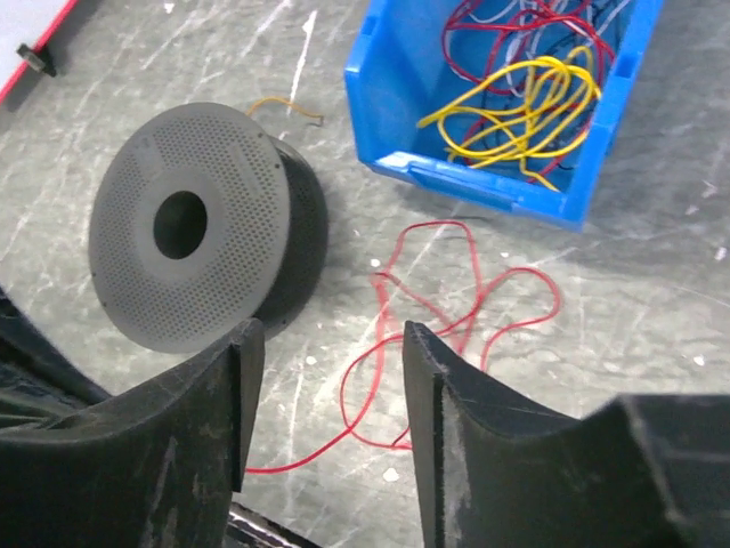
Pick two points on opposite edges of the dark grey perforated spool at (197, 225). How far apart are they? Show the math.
Actual size: about 20.7 cm
Opposite edges: (88, 250), (324, 198)
Size in pixels = sqrt((324 - 88)^2 + (250 - 198)^2) = 242 px
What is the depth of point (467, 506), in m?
0.080
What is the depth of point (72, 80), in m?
0.563
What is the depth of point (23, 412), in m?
0.202
